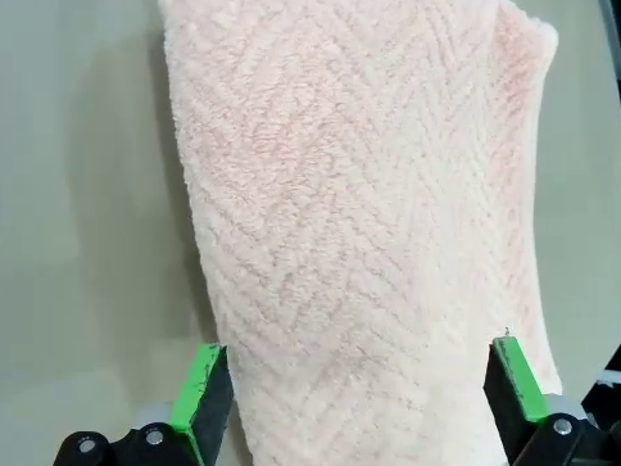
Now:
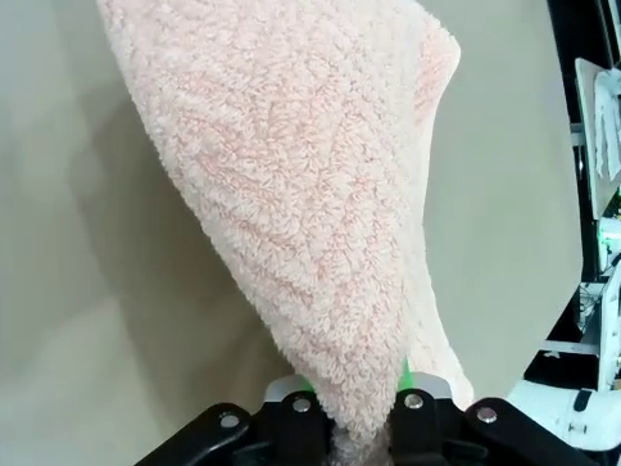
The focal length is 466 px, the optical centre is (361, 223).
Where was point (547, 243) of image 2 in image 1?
[585, 286]
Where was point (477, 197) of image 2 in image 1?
hidden
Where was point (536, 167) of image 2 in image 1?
[574, 186]
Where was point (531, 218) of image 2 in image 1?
[563, 257]
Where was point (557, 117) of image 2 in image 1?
[608, 120]
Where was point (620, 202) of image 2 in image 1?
out of view
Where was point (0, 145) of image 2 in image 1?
out of view
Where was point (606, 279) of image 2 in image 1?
out of view
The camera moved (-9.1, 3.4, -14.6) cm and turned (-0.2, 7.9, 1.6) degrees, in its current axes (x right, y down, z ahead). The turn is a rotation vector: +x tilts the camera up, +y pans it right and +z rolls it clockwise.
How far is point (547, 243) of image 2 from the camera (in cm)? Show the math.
Match in image 1: (585, 286)
Lens distortion: too large to triangulate
Depth ≈ 66.0 cm
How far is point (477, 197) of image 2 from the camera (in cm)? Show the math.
Match in image 1: hidden, so can't triangulate
Depth ≈ 46.4 cm
